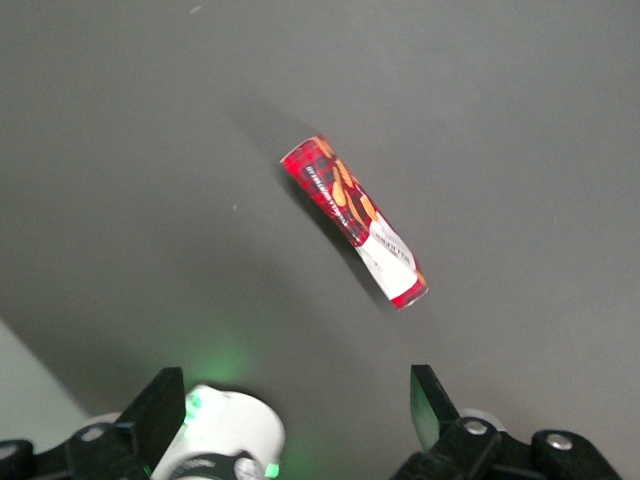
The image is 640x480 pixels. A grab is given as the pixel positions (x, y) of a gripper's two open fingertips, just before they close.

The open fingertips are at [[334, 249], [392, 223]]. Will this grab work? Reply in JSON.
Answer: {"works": true}

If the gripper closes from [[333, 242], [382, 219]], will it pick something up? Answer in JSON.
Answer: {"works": true}

